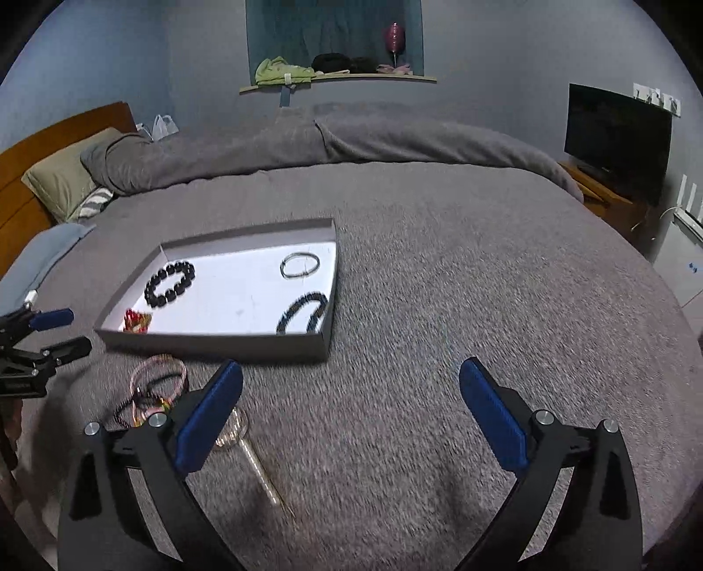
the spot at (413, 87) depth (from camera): 1.714 metres.
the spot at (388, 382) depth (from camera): 0.189 metres.
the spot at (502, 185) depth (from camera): 0.512 metres.
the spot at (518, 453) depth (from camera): 0.056 metres.
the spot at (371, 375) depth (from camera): 0.196 metres.
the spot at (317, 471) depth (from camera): 0.139 metres.
